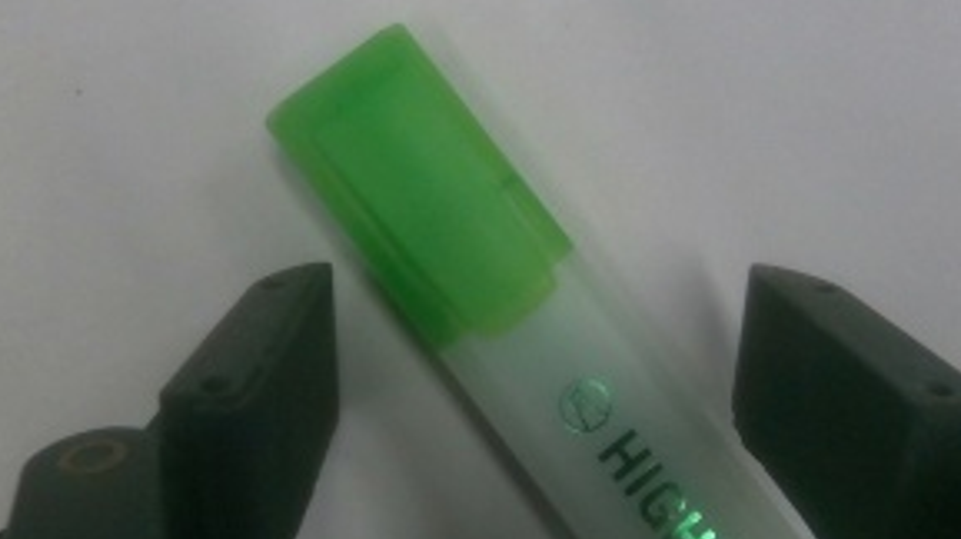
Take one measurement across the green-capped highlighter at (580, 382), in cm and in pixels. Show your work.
True size ≈ 2.2 cm
Endpoints: (507, 439), (636, 340)
Size in pixels = √((636 − 507)² + (439 − 340)²) = 163 px
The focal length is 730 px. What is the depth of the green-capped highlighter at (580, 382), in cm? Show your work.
Depth = focal length × true size ÷ size in pixels = 730 × 2.2 ÷ 163 = 9.9 cm
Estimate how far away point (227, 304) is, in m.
0.107
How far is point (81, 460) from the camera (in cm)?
6.0
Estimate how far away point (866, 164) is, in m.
0.115
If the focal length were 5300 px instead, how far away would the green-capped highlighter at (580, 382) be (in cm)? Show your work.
Depth = focal length × true size ÷ size in pixels = 5300 × 2.2 ÷ 163 = 71.5 cm
